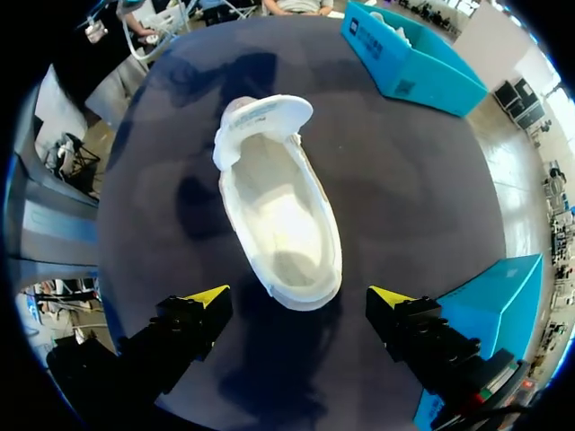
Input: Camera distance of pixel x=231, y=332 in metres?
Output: Roughly 0.216 metres.
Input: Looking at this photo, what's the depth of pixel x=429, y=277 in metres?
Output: It's 0.247 metres away.
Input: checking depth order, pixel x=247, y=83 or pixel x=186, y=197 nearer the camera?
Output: That's pixel x=186, y=197.
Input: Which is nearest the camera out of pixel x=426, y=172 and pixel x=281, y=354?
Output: Pixel x=281, y=354, I think.
